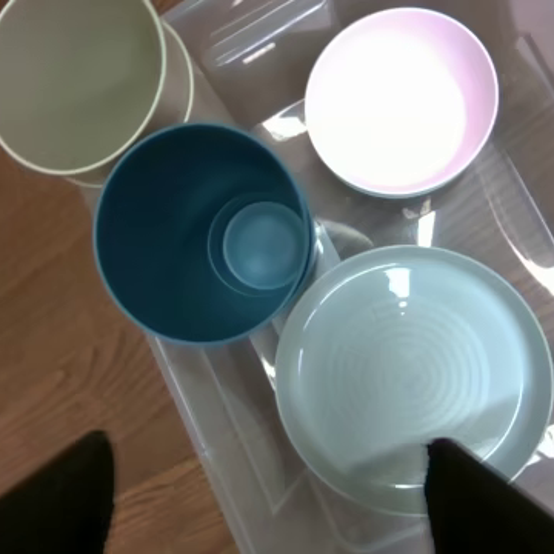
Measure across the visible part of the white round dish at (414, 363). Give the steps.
True size ~ 18.9 cm
Opposite edges: (284, 426), (539, 325)
Size in pixels = sqrt((539 - 284)**2 + (426 - 325)**2) = 274 px
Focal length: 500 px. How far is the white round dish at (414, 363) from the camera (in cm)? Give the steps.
Distance from the camera = focal length * true size / size in pixels = 500 * 18.9 / 274 = 34.5 cm
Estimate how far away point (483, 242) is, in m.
0.372
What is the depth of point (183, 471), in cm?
41.8
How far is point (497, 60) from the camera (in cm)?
32.6
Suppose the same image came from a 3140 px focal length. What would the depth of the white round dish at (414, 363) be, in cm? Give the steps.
Distance from the camera = focal length * true size / size in pixels = 3140 * 18.9 / 274 = 216.6 cm
